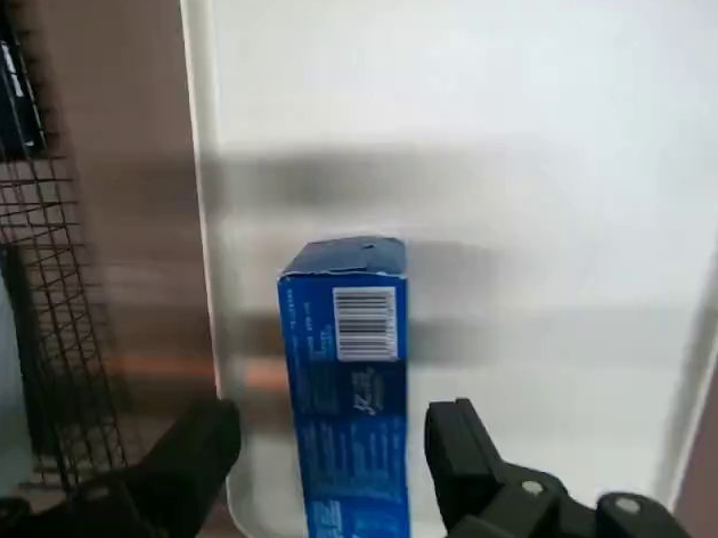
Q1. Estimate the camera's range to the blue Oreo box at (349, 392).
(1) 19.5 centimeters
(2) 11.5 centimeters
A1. (1)

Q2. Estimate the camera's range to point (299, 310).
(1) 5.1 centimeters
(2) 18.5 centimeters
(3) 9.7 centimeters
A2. (2)

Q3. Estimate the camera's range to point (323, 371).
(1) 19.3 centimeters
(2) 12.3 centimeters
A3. (1)

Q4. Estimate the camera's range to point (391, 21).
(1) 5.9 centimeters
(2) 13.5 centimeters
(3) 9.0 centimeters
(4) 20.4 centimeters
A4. (4)

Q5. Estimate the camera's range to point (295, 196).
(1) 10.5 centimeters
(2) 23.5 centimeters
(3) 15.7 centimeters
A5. (2)

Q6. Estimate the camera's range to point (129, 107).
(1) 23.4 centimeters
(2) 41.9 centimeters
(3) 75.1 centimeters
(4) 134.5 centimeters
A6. (1)

